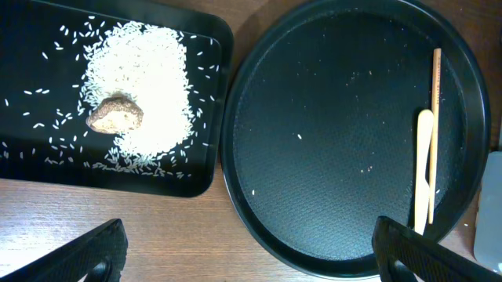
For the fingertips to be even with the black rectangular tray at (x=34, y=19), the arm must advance 21.7 centimeters.
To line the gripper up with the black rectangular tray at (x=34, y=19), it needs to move 22.4 centimeters to the left.
